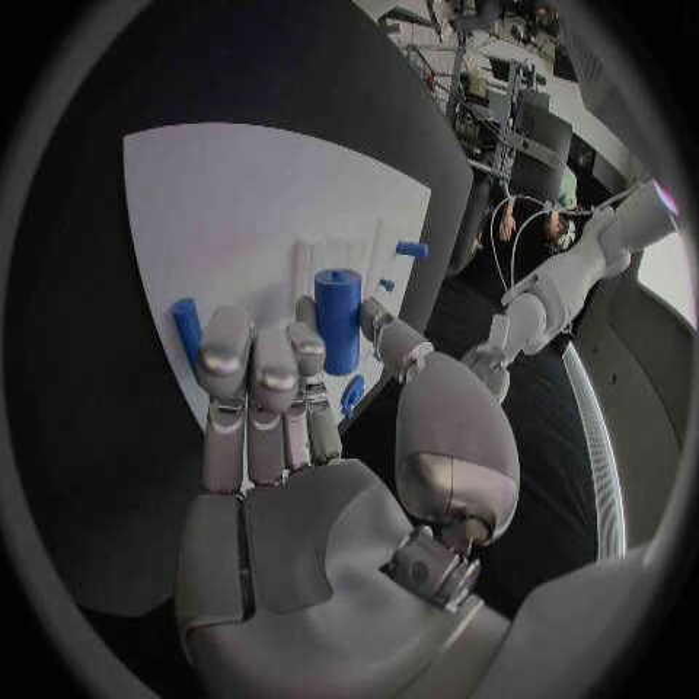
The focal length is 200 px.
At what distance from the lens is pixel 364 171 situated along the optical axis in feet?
0.521

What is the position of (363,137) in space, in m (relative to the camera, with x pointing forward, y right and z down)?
(0.142, 0.018, -0.158)

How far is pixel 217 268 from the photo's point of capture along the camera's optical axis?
0.105 metres

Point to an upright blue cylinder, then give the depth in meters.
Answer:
(337,316), 0.130 meters

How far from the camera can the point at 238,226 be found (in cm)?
10.4

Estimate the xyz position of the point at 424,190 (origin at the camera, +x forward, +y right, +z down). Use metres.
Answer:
(0.263, 0.130, -0.206)

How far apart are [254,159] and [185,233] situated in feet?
0.175

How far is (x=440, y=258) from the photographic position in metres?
0.520

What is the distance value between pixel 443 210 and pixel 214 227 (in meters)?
0.463

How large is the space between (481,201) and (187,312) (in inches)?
69.34

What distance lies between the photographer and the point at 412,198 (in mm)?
247

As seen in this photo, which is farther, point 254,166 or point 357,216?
point 357,216

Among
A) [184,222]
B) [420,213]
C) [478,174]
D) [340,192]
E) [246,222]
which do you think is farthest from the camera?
[478,174]

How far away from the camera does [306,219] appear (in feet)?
0.461

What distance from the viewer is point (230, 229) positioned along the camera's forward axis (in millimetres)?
101

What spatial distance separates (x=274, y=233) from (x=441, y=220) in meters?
0.432

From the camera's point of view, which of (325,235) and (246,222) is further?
(325,235)

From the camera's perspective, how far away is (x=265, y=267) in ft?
0.437
